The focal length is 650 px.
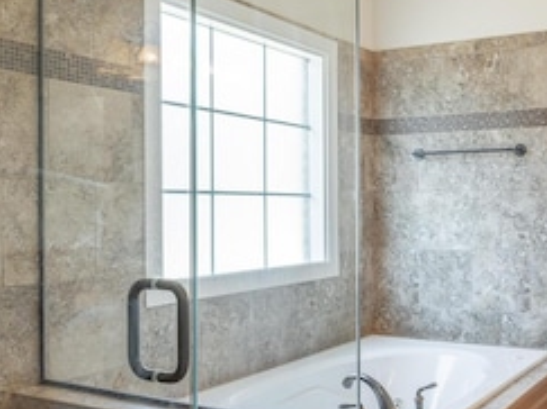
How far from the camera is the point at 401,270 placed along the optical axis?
11.2 ft

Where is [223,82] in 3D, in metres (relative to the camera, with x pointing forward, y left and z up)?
(2.10, 0.13, 0.37)

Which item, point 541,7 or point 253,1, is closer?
point 253,1

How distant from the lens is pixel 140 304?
2.16m

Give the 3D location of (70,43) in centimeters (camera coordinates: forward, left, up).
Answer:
(223, 59, 49)

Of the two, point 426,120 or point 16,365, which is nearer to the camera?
point 16,365

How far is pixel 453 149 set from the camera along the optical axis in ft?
10.6

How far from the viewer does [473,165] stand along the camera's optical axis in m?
3.18

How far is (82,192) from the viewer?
2231 mm

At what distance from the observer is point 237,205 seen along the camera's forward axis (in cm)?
214

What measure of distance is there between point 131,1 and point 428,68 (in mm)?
1614

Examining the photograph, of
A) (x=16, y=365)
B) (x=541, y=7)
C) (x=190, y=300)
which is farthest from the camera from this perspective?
(x=541, y=7)

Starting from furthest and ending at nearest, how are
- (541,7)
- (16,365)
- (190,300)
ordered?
(541,7) > (16,365) > (190,300)

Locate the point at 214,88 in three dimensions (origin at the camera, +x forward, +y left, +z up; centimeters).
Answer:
(205, 15, 34)

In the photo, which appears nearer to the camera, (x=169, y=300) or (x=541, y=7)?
(x=169, y=300)

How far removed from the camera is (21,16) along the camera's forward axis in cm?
215

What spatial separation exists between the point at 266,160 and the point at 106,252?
22.5 inches

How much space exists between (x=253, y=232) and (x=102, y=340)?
557 mm

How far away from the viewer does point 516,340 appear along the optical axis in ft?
9.99

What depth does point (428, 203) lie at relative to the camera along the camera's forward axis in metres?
3.33

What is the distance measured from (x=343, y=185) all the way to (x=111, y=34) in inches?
34.5

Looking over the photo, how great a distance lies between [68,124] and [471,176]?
1.87m

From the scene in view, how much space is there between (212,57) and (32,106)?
0.56 m
